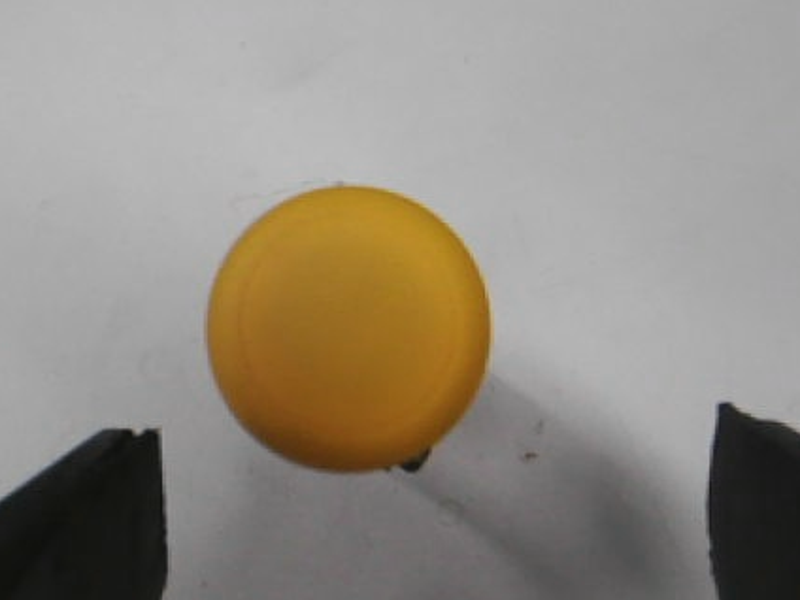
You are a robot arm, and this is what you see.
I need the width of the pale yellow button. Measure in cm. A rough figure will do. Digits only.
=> 4
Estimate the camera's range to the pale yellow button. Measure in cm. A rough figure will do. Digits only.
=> 12
